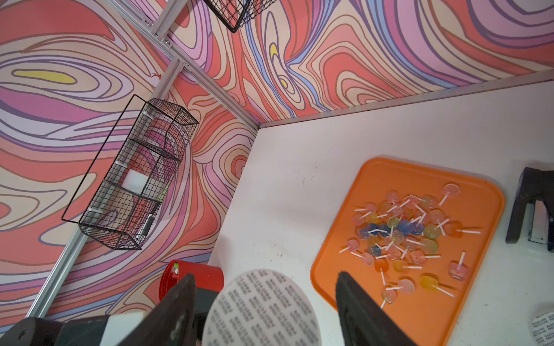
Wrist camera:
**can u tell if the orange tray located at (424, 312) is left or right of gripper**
right

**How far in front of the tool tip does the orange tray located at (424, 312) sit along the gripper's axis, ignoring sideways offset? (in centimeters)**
11.9

